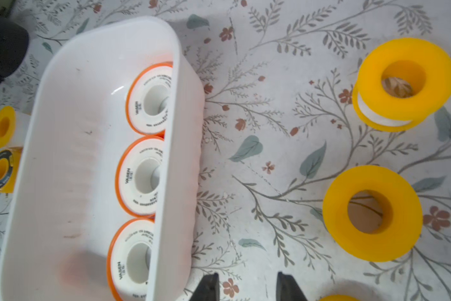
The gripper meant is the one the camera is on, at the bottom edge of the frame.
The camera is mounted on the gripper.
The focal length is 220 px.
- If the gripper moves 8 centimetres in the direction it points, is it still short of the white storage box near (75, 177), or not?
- Yes
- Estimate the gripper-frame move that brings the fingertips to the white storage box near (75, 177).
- Go 187 millimetres to the left, 26 millimetres down and 138 millimetres forward.
